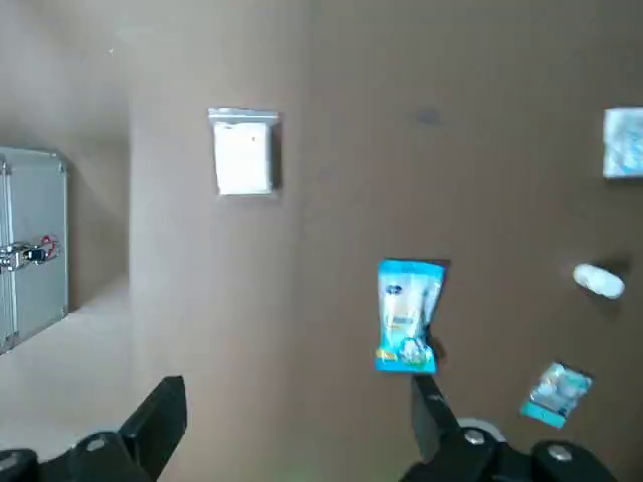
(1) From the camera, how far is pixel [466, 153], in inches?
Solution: 21.4 inches
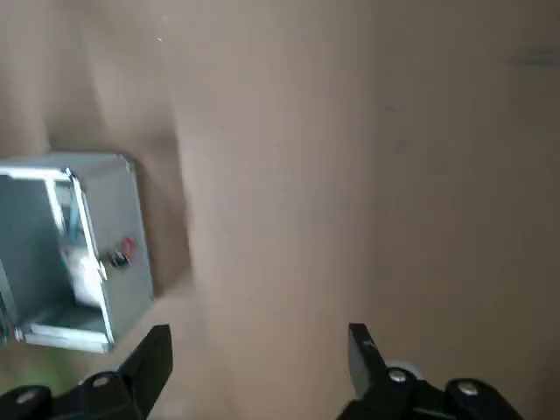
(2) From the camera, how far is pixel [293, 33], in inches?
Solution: 15.7 inches
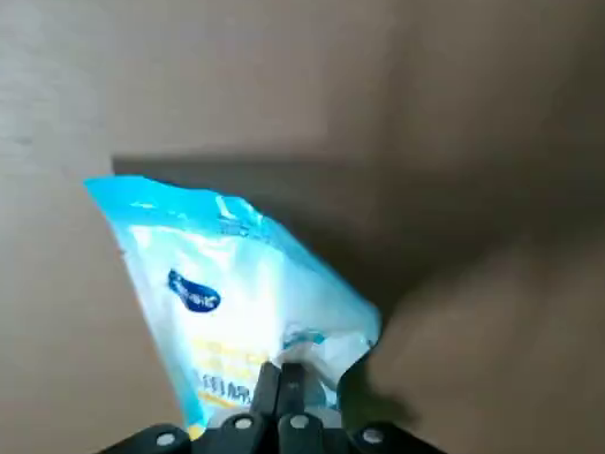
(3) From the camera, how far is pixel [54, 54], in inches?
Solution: 4.5 inches
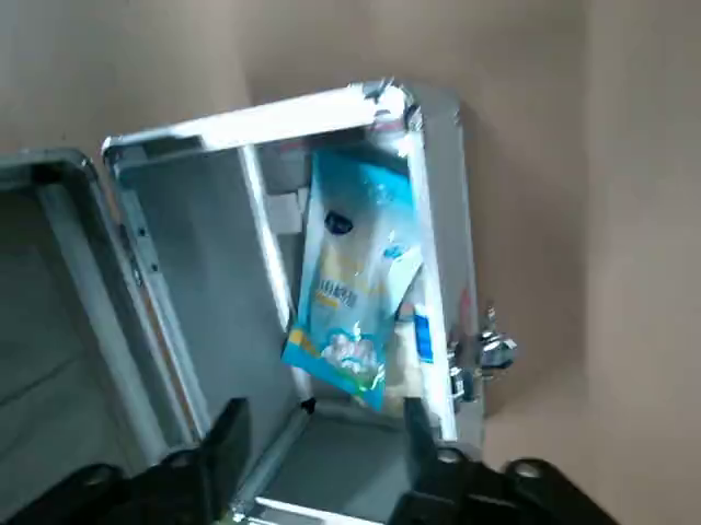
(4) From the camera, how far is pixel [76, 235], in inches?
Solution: 8.7 inches
